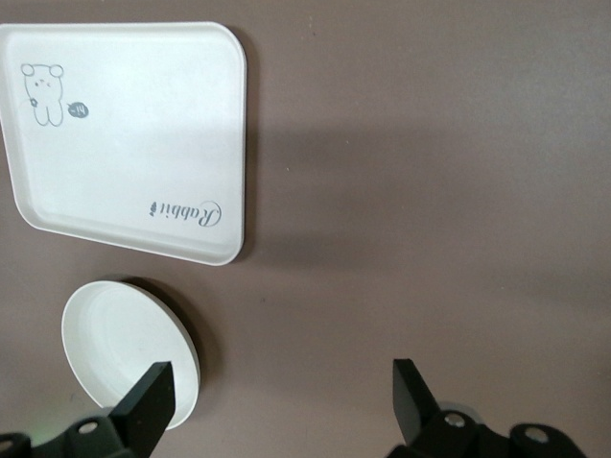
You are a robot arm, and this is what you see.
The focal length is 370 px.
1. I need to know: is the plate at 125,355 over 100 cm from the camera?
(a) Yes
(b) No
(b) No
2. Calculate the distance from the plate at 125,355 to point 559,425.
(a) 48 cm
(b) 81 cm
(a) 48 cm
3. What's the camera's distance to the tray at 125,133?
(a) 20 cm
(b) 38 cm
(b) 38 cm
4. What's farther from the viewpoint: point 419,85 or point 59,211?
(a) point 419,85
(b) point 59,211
(b) point 59,211
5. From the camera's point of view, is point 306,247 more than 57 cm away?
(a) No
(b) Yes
(a) No
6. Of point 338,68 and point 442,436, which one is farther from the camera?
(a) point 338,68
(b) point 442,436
(a) point 338,68
